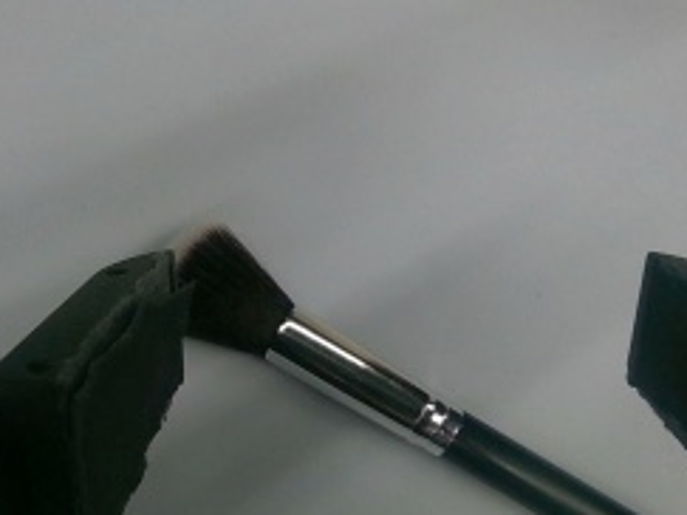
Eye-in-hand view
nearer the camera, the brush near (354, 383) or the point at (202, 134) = brush near (354, 383)
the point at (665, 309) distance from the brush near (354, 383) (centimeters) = 7
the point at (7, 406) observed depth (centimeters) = 6
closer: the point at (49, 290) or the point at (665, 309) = point at (665, 309)
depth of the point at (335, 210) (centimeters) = 17
